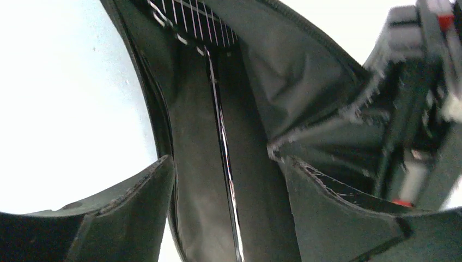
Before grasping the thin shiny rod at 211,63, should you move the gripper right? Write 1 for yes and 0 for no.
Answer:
0
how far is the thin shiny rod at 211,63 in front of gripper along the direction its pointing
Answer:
11.7 centimetres.
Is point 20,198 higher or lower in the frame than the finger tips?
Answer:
Lower.
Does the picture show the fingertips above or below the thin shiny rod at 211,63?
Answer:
Below.
